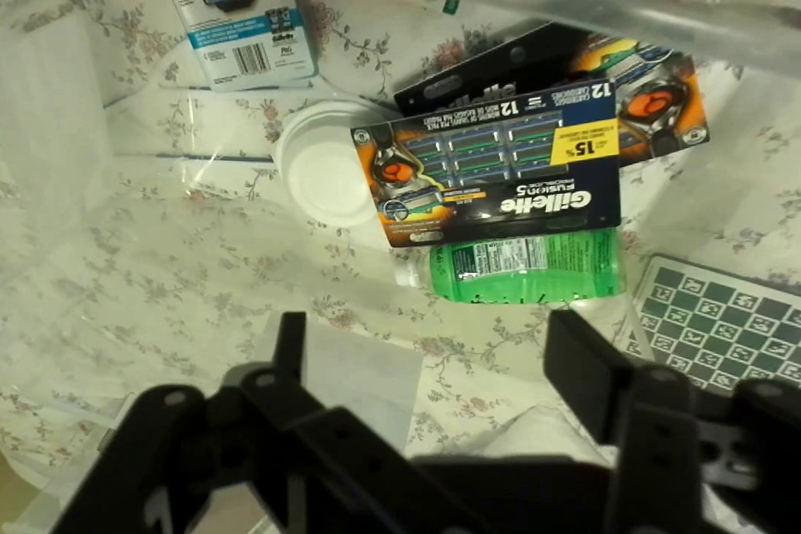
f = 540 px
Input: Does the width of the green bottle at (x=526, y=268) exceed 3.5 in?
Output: no
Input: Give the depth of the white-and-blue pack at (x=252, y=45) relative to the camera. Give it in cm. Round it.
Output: 44 cm
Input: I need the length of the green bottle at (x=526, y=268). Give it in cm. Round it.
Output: 22 cm
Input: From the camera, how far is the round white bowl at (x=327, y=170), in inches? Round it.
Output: 20 in
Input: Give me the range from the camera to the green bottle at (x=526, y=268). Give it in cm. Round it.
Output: 48 cm
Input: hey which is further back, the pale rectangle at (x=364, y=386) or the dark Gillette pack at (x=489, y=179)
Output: the pale rectangle
